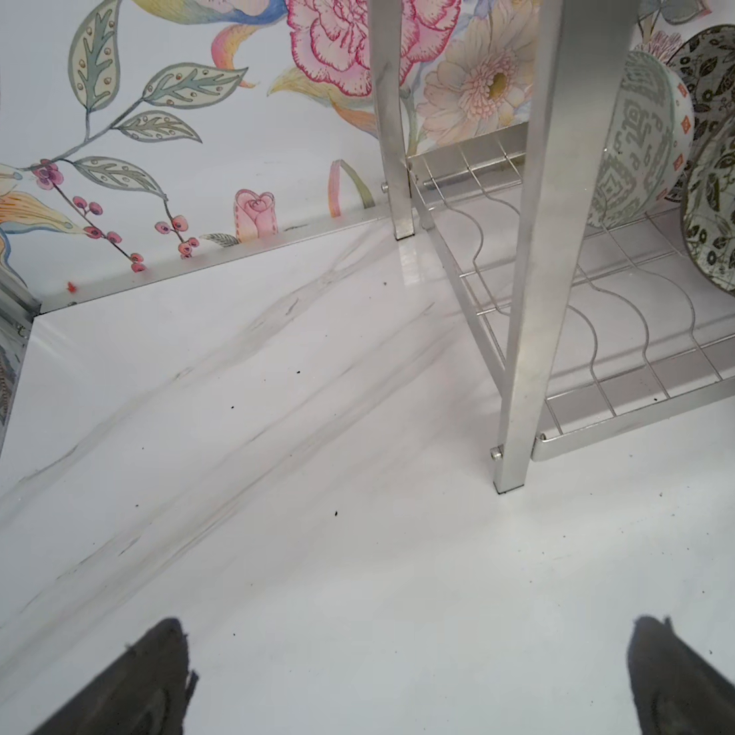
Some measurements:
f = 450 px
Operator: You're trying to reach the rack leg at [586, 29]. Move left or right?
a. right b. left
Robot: a
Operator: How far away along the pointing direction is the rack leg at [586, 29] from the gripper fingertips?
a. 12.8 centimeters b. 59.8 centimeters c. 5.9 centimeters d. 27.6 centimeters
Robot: c
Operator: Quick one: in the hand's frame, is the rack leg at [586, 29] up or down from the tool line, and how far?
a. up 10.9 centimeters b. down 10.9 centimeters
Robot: a
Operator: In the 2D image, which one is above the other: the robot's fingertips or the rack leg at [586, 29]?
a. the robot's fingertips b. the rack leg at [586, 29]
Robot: b
